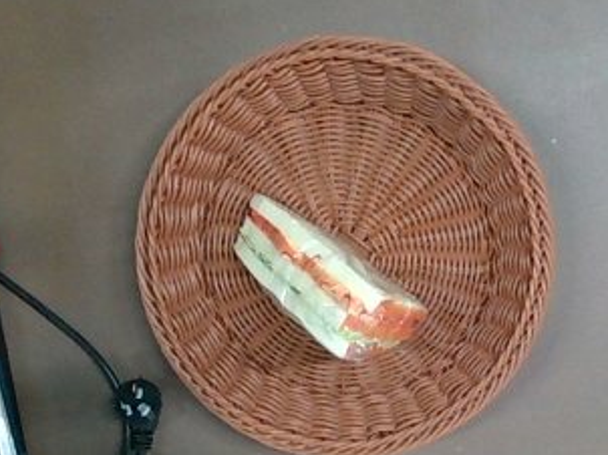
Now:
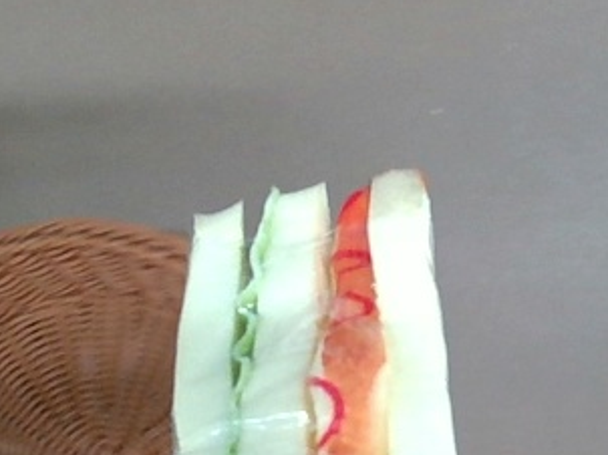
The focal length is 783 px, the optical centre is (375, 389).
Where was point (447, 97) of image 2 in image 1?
out of view
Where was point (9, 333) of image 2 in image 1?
[258, 143]
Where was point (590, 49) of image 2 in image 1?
out of view
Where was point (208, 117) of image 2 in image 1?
out of view
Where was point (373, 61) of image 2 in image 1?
out of view
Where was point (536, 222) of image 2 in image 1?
out of view
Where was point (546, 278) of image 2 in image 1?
out of view
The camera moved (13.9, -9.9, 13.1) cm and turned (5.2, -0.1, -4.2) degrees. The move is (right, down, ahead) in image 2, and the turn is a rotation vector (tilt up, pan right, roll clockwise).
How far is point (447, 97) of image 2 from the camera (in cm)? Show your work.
In image 1: out of view, so can't triangulate
Estimated depth: about 44.0 cm
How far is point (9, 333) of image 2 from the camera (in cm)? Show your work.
In image 1: (258, 143)
Lens distortion: small
Corrected for the turn = (258, 143) rotated by (-5.2, 0.1, 4.2) degrees = (278, 212)
Disparity in x = 278 - 9 = 269 px
Pixels from centre = 278 - 375 = -97 px
Depth = (focal length * move right - pixels from centre * move ahead) / disparity = (783 * 13.9 - (-97) * 13.1) / 269 = (10883.7 - (-1270.7)) / 269 = 12154.4 / 269 = 45.2 cm
